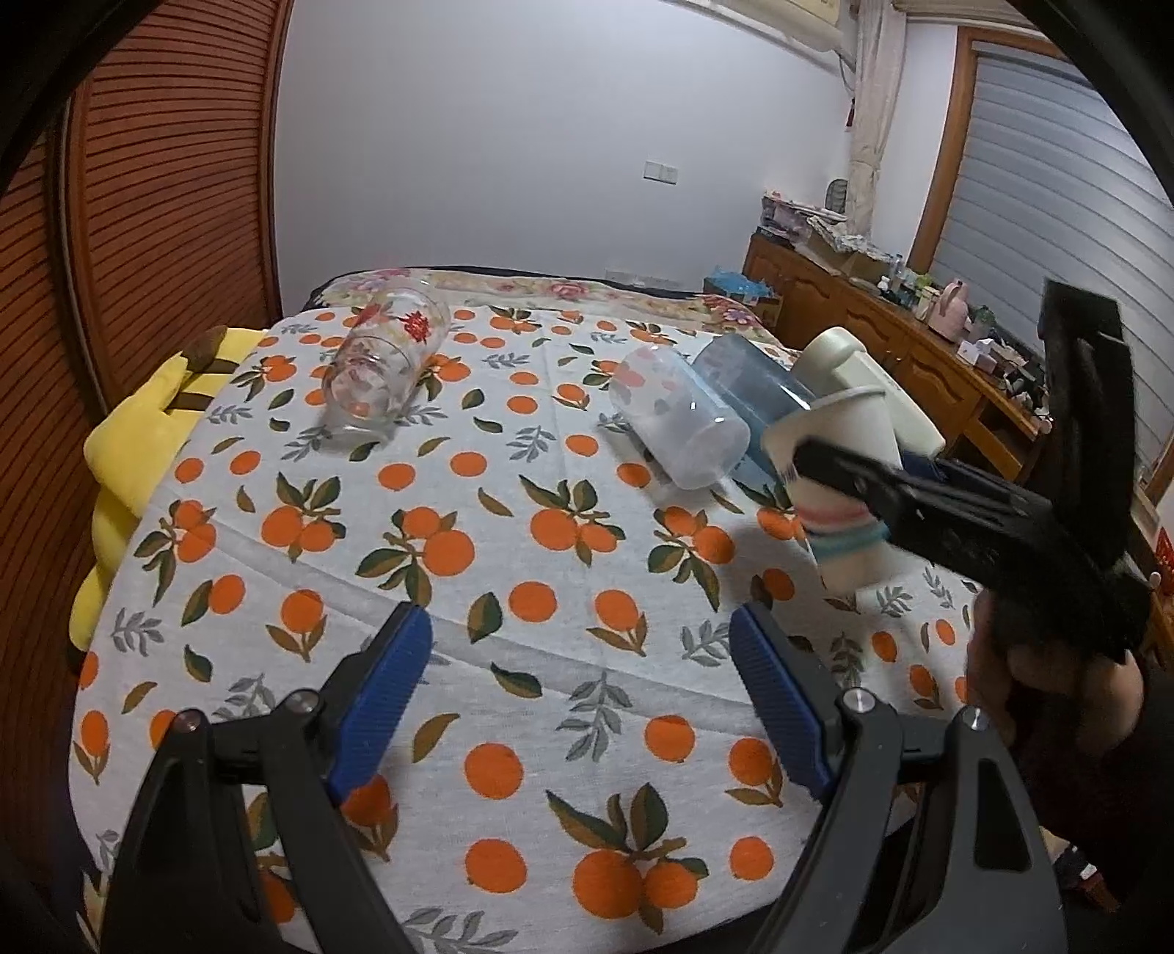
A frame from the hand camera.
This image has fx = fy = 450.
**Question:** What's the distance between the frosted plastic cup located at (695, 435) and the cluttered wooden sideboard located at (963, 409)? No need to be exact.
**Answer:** 141 cm.

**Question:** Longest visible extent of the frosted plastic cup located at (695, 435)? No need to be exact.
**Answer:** 9 cm.

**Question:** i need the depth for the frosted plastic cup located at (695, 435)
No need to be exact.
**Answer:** 24 cm.

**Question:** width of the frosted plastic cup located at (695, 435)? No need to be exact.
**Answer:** 5 cm.

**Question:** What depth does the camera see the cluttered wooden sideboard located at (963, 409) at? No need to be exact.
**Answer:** 103 cm.

